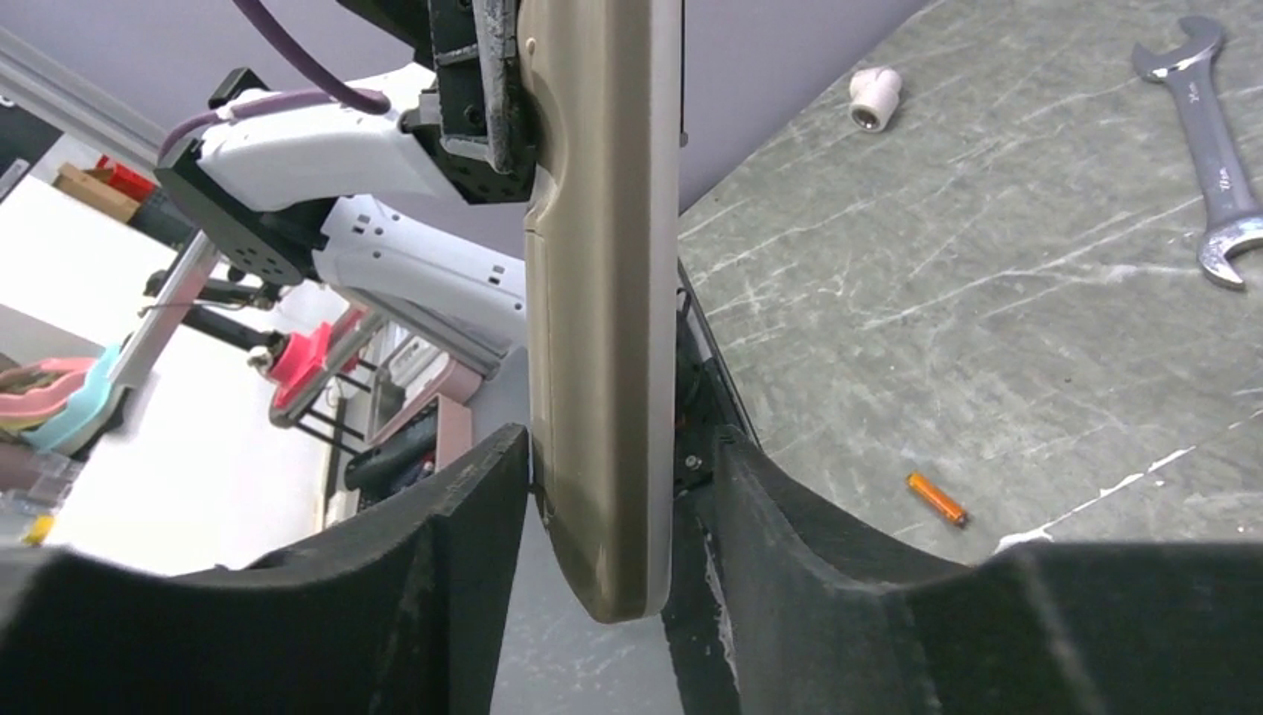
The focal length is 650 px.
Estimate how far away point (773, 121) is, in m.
0.756
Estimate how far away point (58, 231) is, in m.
2.745
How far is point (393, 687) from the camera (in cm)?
7.1
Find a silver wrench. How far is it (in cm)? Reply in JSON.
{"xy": [1177, 67], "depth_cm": 43.4}
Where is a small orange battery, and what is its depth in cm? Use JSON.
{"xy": [945, 505], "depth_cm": 39.4}
